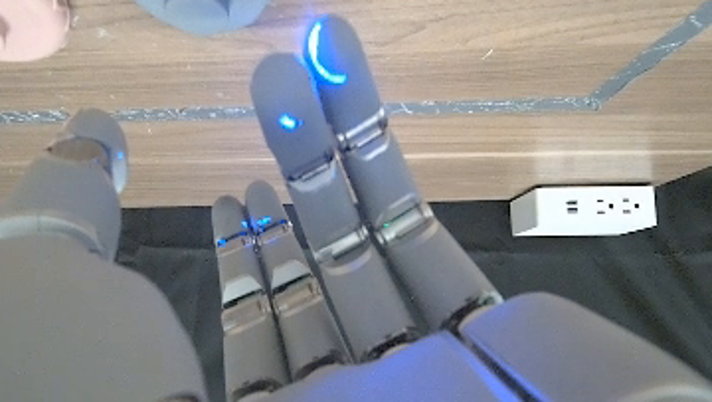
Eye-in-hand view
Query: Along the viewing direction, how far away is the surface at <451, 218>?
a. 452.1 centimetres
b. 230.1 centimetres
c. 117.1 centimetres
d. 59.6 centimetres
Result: d
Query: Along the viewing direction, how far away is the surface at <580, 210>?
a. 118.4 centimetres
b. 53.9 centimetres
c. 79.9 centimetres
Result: b
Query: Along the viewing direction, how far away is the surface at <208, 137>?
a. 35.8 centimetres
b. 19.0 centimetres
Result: a
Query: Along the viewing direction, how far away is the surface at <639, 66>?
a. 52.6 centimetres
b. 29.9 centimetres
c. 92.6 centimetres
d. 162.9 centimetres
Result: b
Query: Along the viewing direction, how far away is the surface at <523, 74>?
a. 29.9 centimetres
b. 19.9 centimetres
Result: a
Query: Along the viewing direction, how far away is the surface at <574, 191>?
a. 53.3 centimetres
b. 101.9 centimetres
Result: a
